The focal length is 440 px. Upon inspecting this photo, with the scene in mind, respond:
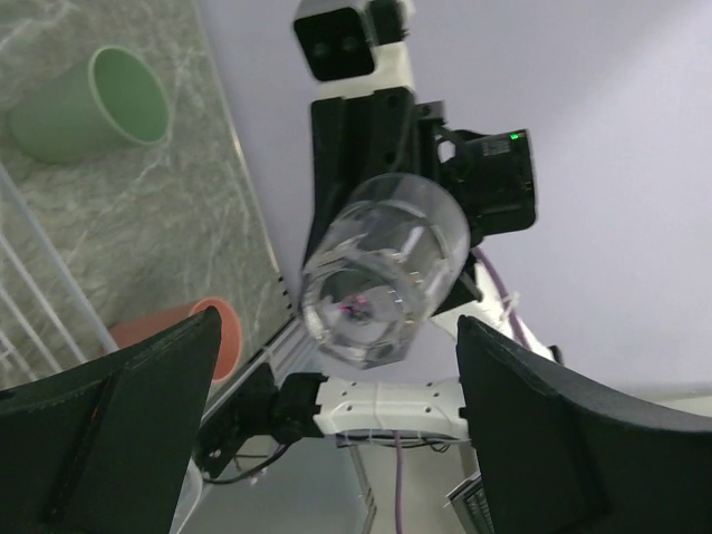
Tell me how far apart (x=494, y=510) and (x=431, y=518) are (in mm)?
1140

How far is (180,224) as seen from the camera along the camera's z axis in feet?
1.98

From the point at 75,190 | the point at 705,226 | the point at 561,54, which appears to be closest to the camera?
the point at 75,190

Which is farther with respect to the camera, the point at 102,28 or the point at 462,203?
the point at 102,28

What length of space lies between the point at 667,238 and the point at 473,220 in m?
0.57

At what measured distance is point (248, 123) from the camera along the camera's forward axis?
0.81 metres

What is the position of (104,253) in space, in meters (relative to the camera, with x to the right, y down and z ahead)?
(-0.282, -0.015, 0.484)

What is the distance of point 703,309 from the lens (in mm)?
733

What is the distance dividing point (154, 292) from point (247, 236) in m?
0.24

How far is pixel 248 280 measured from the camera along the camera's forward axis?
2.417ft

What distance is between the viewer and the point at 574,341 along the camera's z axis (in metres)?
0.80

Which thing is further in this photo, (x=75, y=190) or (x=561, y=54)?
(x=561, y=54)

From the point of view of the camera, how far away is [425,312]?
0.536 ft

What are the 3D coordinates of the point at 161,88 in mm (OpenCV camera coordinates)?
(-191, -175, 426)

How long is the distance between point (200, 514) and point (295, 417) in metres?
0.17

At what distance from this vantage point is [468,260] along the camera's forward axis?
0.38 m

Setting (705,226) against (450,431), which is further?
(705,226)

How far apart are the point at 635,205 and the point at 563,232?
4.49 inches

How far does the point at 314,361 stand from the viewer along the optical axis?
0.91 meters

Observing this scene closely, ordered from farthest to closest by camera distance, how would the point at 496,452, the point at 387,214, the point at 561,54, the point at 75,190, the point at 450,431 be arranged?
the point at 561,54 → the point at 450,431 → the point at 75,190 → the point at 387,214 → the point at 496,452

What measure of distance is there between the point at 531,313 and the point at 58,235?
0.73m

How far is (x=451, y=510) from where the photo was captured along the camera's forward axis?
0.76 metres

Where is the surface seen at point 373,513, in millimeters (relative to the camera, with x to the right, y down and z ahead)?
(43, 617, 1080)
